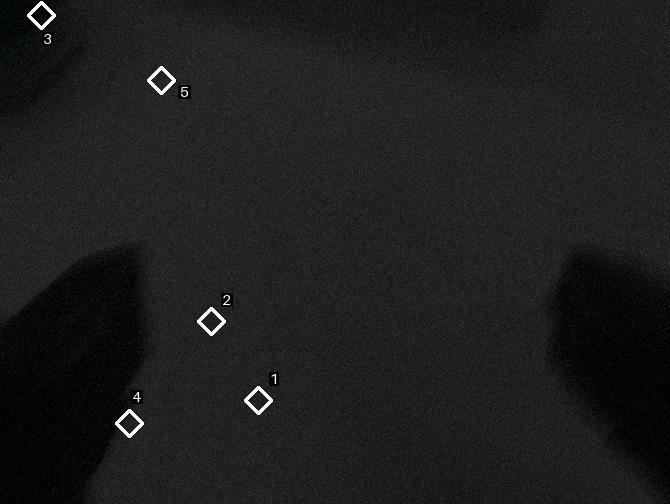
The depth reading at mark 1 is 153 mm.
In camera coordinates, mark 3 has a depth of 205 mm.
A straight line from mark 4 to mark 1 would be 39 mm long.
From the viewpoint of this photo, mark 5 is 241 mm away.
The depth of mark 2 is 168 mm.
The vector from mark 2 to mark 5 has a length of 134 mm.
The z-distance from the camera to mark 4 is 150 mm.
